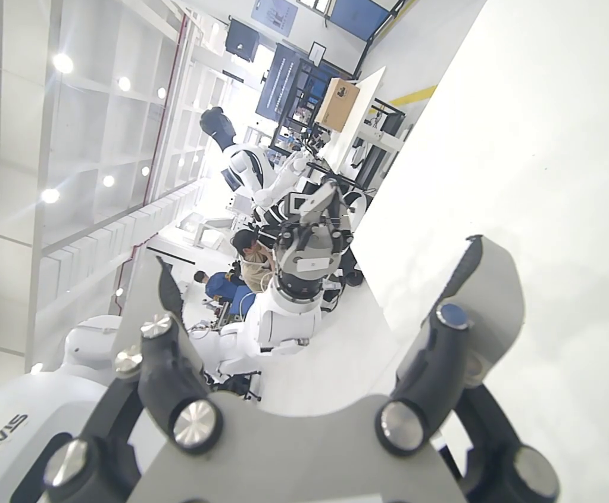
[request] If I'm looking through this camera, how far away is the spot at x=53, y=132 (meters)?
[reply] It's roughly 3.822 meters from the lens.
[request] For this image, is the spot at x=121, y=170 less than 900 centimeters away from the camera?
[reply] yep
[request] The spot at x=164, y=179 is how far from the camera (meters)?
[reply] Estimated at 5.806 meters.
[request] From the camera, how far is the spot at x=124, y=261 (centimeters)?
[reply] About 546.7 centimeters from the camera.
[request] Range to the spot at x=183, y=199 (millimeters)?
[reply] I'd say 5661 millimeters.
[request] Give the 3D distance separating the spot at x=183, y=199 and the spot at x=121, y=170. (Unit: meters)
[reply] Around 1.204 meters.
